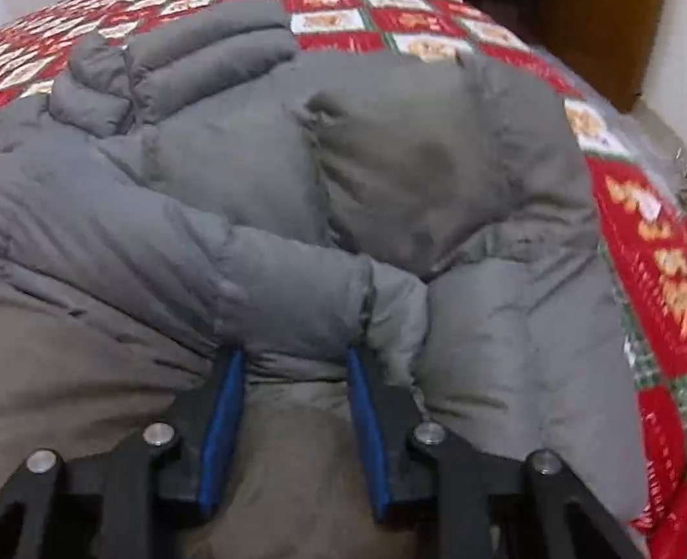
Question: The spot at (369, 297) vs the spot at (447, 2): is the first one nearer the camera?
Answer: Yes.

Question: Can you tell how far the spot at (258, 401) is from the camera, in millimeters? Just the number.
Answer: 99

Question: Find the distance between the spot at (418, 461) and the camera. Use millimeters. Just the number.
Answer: 73

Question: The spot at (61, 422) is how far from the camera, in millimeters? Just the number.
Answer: 85

